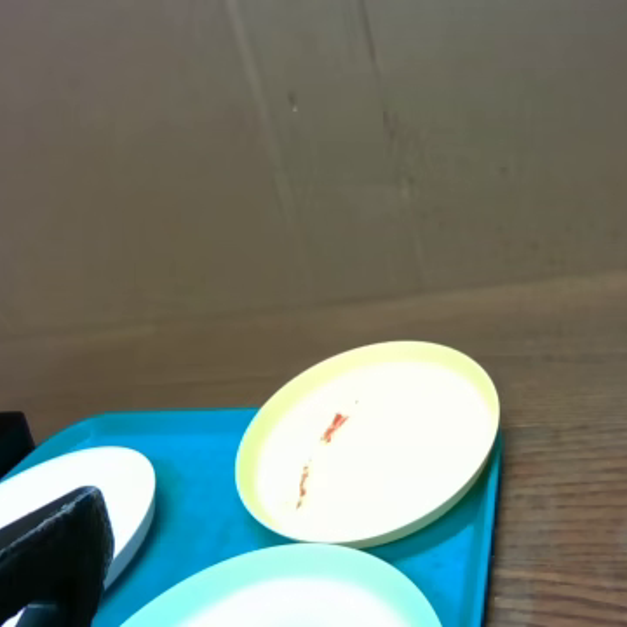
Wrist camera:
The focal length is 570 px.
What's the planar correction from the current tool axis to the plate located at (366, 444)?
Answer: left: 0.010 metres / down: 0.179 metres
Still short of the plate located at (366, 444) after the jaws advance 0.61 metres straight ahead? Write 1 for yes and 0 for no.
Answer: 0
